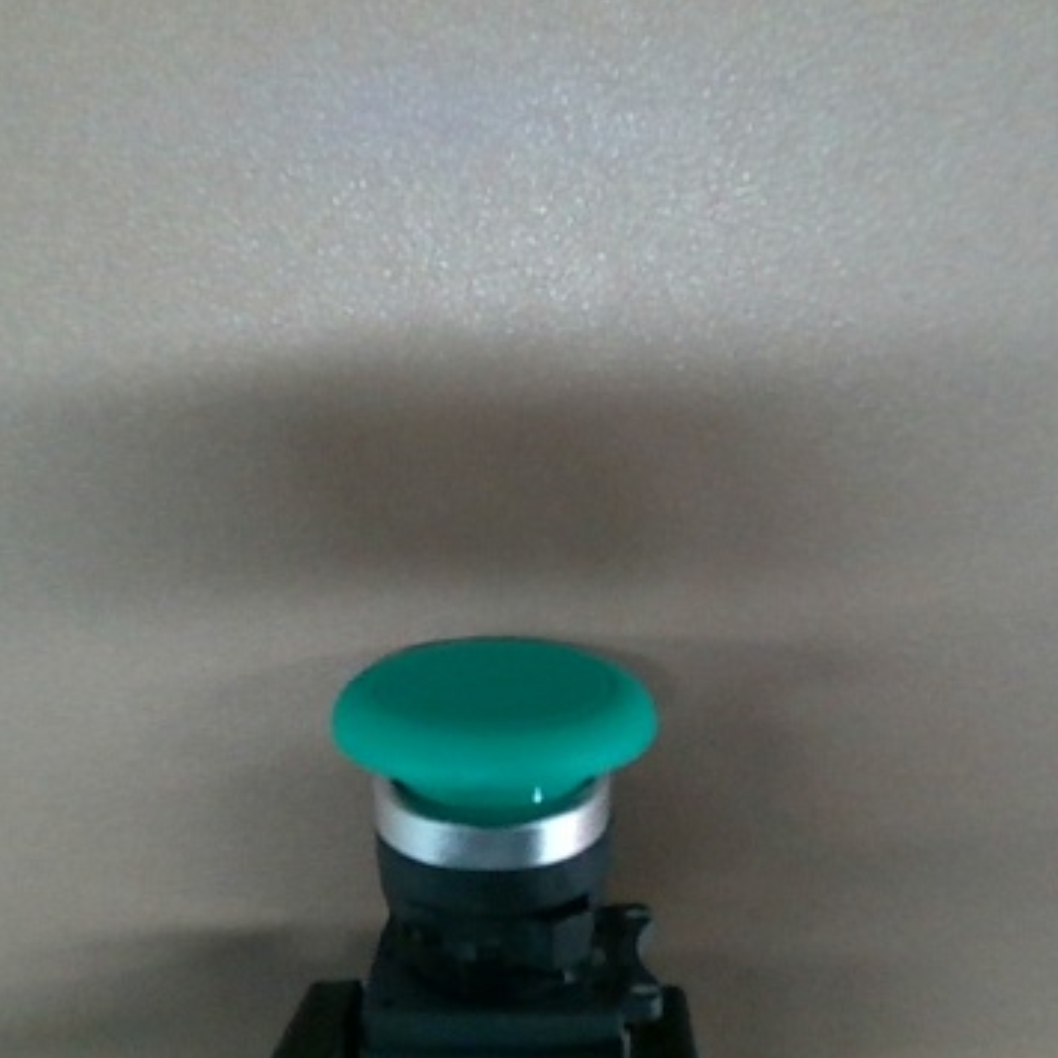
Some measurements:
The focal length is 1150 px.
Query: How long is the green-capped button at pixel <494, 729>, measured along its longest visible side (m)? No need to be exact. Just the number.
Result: 0.04
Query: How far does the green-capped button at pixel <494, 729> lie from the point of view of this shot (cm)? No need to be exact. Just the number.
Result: 14
